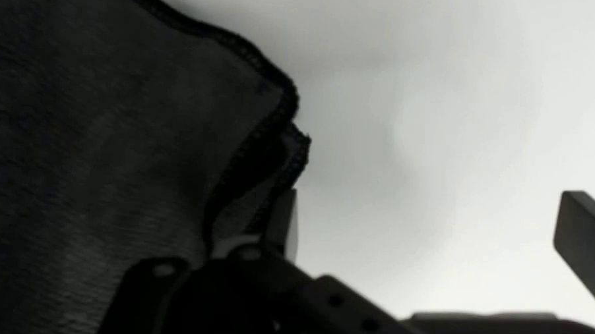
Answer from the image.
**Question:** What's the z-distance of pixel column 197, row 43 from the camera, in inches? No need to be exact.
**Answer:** It's about 7 in away.

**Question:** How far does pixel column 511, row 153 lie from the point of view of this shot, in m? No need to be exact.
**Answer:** About 0.25 m.

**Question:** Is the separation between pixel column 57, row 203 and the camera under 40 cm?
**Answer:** yes

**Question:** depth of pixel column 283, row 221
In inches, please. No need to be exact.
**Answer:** The depth is 5 in.

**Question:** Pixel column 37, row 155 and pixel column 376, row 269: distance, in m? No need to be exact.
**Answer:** Approximately 0.15 m.

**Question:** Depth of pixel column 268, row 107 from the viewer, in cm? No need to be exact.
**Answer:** Maybe 19 cm.

